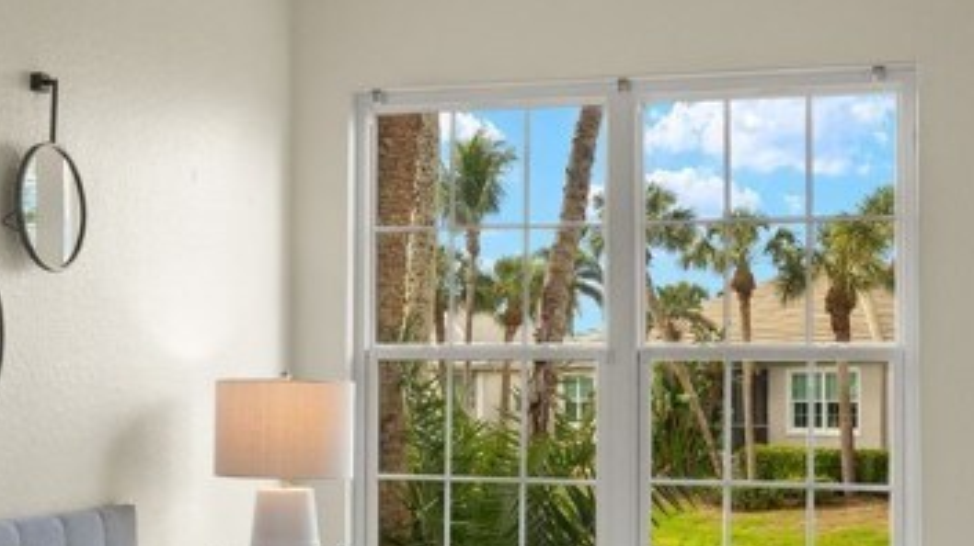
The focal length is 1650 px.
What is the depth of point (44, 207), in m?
3.486
